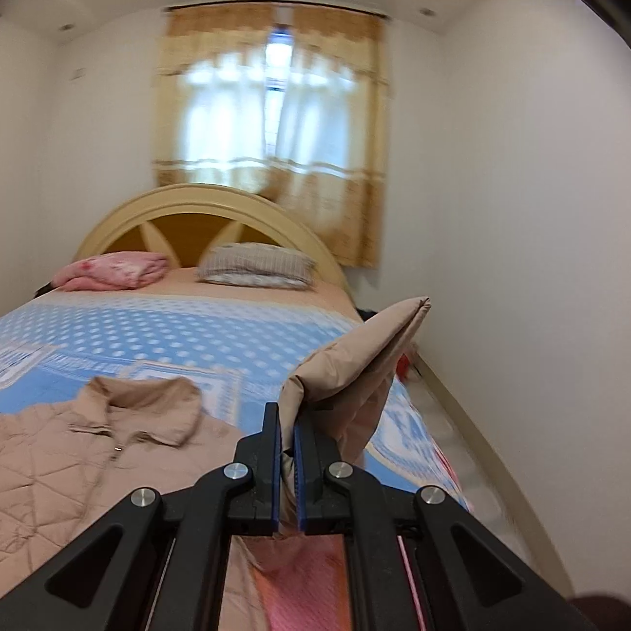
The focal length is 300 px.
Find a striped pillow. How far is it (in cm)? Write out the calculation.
Position in the image: (250, 258)
Opposite edges: (203, 260), (314, 267)
Size in the image = sqrt((314 - 203)^2 + (267 - 260)^2) = 111 px
True size: about 61.2 cm
Distance from the camera = focal length * true size / size in the image = 300 * 61.2 / 111 = 165.4 cm
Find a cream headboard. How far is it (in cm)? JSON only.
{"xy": [177, 220], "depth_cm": 168.0}
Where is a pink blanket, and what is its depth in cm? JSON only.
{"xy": [128, 269], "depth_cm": 130.9}
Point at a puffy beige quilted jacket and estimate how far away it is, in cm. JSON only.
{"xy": [80, 456], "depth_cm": 37.5}
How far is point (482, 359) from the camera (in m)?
1.296
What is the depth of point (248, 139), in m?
1.529
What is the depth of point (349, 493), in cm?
6.8
